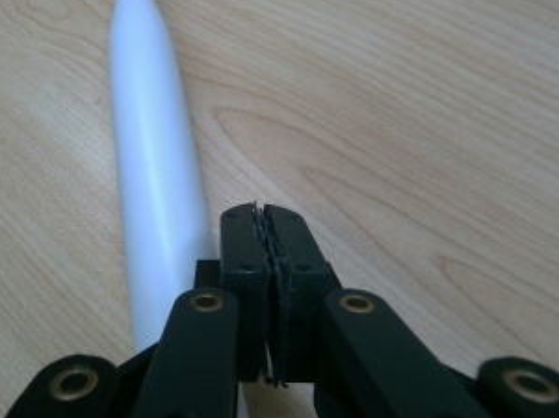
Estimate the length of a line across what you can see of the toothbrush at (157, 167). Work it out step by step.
True size ≈ 2.7 cm
Edge pixels: (117, 171), (198, 164)
Size in pixels = √((198 - 117)² + (171 - 164)²) = 81 px
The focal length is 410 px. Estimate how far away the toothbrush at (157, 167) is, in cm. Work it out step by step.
Distance from the camera = focal length × true size / size in pixels = 410 × 2.7 / 81 = 13.7 cm
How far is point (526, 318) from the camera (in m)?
0.114
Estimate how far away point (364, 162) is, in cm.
13.6
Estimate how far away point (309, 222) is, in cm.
12.9
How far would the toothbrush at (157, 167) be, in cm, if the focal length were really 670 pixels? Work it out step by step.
Distance from the camera = focal length × true size / size in pixels = 670 × 2.7 / 81 = 22.3 cm
